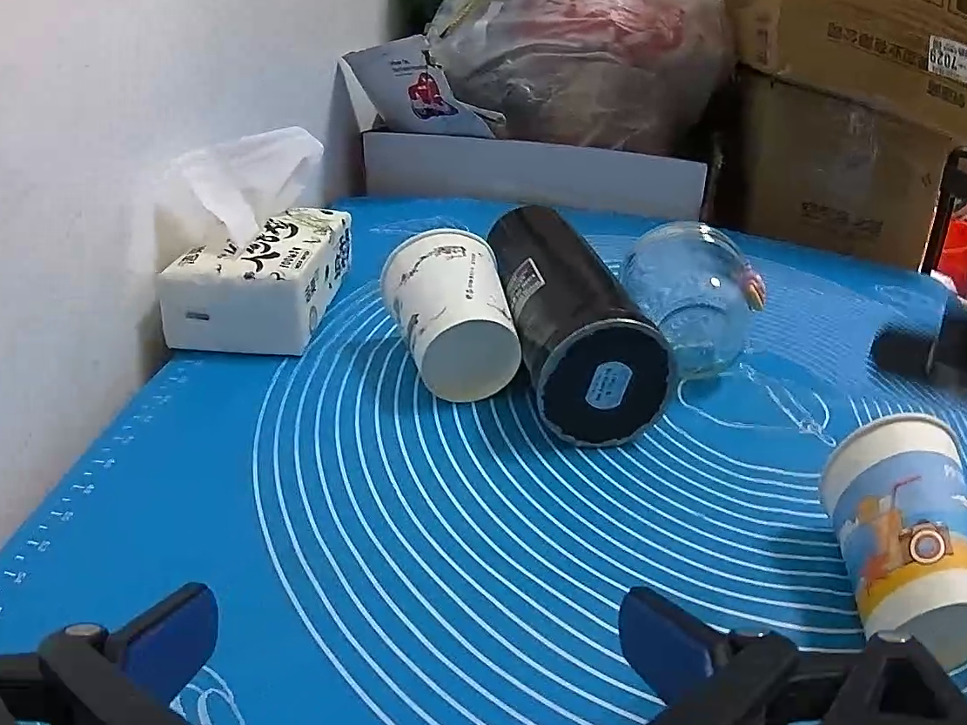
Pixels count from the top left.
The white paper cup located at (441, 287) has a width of 2 inches.
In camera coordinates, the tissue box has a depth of 14 inches.
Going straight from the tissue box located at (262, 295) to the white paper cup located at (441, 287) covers 4 inches.
